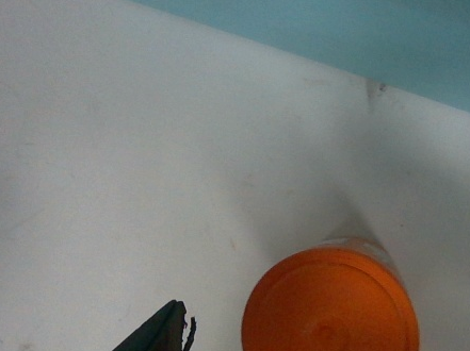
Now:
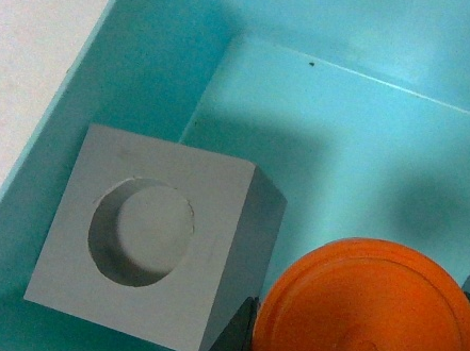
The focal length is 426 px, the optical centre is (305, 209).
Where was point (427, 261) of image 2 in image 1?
moved
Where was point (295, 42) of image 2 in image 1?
out of view
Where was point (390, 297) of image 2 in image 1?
moved
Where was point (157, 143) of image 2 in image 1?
out of view
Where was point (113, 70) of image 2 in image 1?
out of view
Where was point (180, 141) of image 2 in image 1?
out of view
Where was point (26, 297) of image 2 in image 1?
out of view
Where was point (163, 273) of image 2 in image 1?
out of view
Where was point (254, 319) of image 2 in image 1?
on the gripper
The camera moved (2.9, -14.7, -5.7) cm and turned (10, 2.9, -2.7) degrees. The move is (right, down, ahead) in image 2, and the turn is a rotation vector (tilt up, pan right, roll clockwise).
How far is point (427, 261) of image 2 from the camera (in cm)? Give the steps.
In image 1: it moved, so can't triangulate
Depth by eye ≈ 8.5 cm
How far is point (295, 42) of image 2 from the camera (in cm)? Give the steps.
In image 1: out of view, so can't triangulate
Depth by eye ≈ 29.2 cm
